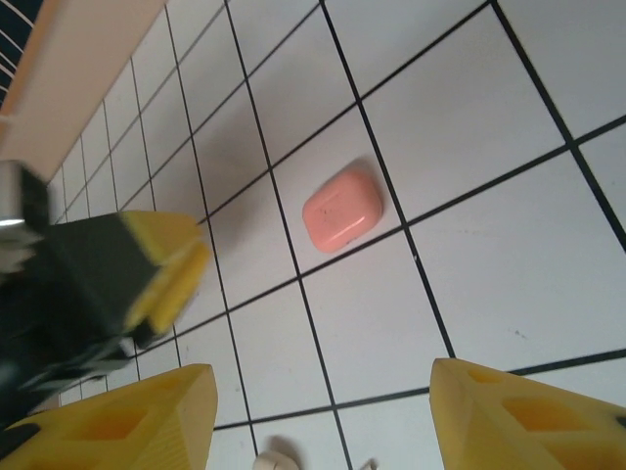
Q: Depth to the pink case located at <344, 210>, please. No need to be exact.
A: around 26 centimeters
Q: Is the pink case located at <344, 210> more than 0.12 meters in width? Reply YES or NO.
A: NO
